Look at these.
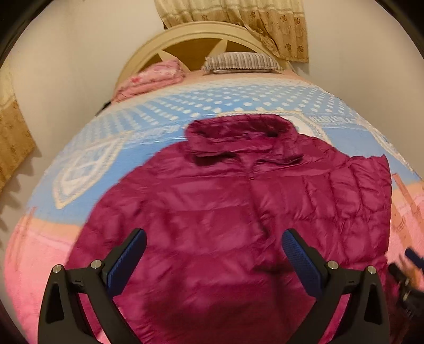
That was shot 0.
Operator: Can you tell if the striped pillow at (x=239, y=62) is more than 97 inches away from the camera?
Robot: no
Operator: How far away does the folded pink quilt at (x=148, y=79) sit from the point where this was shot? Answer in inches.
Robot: 38.7 inches
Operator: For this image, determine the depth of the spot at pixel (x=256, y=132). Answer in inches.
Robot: 14.7 inches
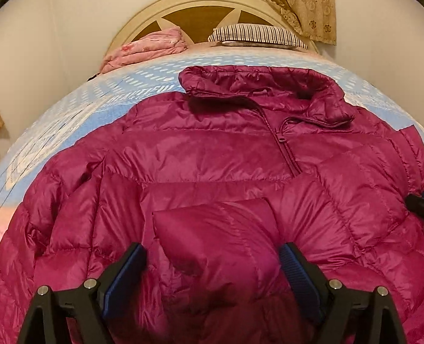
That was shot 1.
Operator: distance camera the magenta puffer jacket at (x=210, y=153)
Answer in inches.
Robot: 6.4 inches
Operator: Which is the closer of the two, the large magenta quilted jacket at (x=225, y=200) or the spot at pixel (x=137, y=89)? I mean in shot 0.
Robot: the large magenta quilted jacket at (x=225, y=200)
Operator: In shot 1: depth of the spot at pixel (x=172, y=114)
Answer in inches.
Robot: 8.0 inches
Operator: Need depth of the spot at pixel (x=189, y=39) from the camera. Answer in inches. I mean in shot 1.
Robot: 49.5 inches
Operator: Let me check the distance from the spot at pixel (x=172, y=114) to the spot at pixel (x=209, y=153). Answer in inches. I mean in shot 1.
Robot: 3.0 inches
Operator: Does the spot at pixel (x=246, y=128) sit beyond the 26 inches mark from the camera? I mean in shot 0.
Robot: no
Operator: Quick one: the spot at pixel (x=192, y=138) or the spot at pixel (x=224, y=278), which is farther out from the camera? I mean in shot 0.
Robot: the spot at pixel (x=192, y=138)
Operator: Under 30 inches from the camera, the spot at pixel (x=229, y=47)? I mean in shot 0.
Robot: no
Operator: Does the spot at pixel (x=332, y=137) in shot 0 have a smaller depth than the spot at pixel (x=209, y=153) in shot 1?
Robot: no
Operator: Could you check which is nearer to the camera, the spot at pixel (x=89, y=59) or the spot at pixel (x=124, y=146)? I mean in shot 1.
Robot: the spot at pixel (x=124, y=146)
